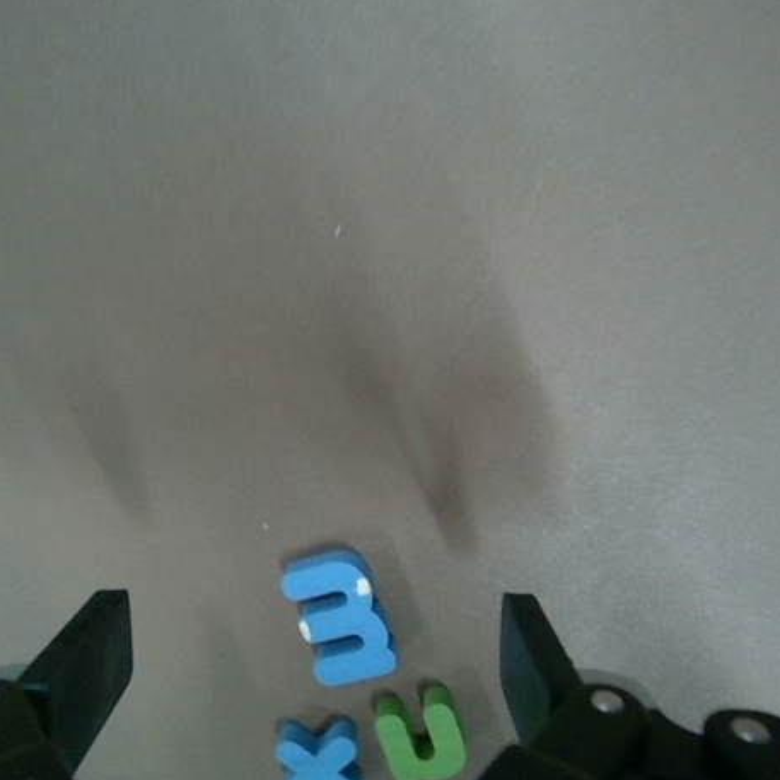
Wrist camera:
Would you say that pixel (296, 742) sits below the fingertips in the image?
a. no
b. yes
b.

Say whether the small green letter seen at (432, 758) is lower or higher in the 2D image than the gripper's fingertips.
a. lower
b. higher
a.

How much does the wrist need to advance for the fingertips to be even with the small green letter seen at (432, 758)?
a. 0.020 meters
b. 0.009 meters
a.

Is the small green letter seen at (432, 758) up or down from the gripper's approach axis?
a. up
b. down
b.

